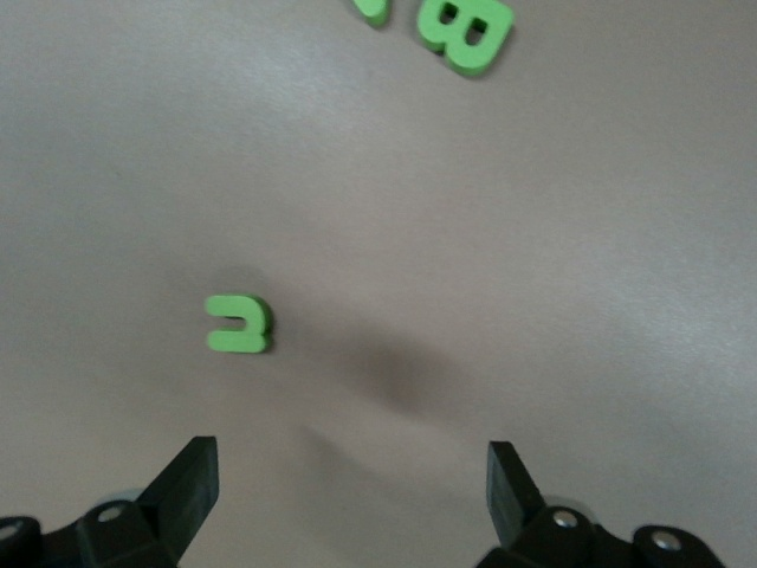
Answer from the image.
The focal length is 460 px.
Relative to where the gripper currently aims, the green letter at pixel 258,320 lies 0.039 meters to the left and 0.048 meters up.
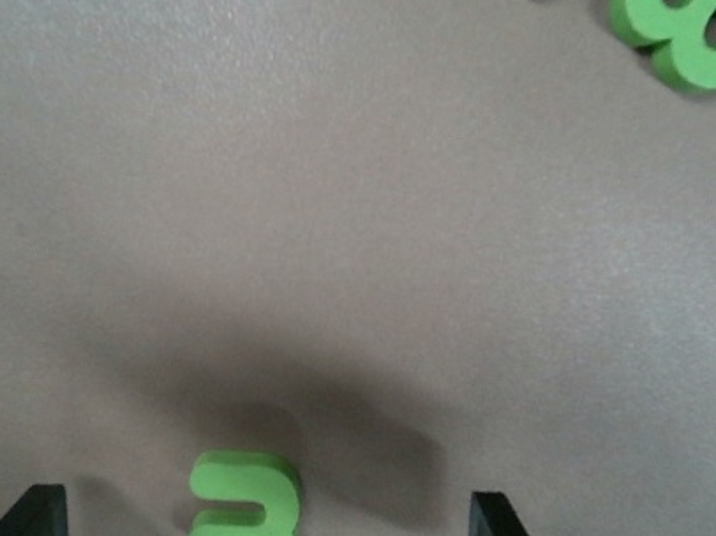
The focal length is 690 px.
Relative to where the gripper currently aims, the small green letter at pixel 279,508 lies 0.003 meters to the right and 0.011 meters up.
